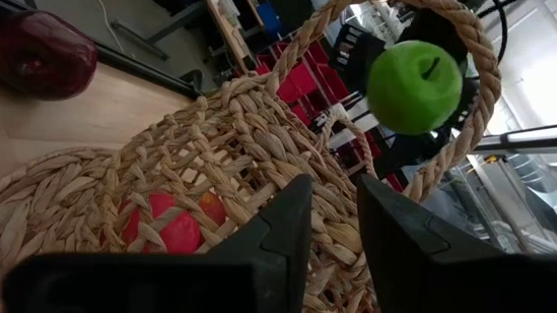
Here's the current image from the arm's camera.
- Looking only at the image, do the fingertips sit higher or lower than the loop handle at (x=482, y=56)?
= lower
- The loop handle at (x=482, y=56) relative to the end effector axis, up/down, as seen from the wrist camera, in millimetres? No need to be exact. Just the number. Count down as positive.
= -35
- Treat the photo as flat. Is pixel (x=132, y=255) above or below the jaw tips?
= below
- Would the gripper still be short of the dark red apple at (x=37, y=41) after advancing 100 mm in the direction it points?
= yep
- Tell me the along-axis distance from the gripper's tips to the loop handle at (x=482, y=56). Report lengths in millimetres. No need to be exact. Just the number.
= 78
